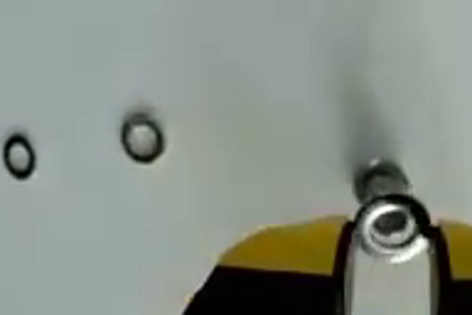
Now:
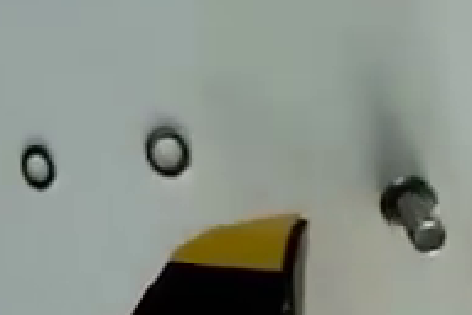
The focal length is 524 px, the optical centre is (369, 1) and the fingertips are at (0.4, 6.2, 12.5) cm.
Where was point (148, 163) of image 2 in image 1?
[124, 150]
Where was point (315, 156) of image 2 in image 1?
[291, 142]
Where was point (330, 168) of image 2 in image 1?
[304, 154]
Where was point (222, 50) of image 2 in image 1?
[195, 37]
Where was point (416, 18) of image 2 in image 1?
[388, 3]
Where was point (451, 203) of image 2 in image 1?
[427, 187]
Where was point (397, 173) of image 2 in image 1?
[369, 157]
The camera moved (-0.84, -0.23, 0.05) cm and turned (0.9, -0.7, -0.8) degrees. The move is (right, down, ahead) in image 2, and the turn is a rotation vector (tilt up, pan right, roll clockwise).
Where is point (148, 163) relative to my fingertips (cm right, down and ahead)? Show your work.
Match in image 1: (124, 150)
Lens distortion: too large to triangulate
Estimated depth ≈ 17.8 cm
Right of the camera ≈ -8.3 cm
Down from the camera ≈ 6.1 cm
Offset = (right, down, depth) − fingertips = (-8.3, 6.1, 17.8) − (0.4, 6.2, 12.5) = (-8.7, -0.1, 5.3) cm
Would closing now pinch that exact spot? no
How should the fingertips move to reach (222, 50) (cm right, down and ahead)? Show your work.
Match in image 1: (195, 37)
Lens distortion: too large to triangulate
Estimated depth ≈ 18.9 cm
Right of the camera ≈ -5.5 cm
Down from the camera ≈ 1.8 cm
Offset = (right, down, depth) − fingertips = (-5.5, 1.8, 18.9) − (0.4, 6.2, 12.5) = (-5.9, -4.4, 6.4) cm
Would closing now pinch that exact spot? no
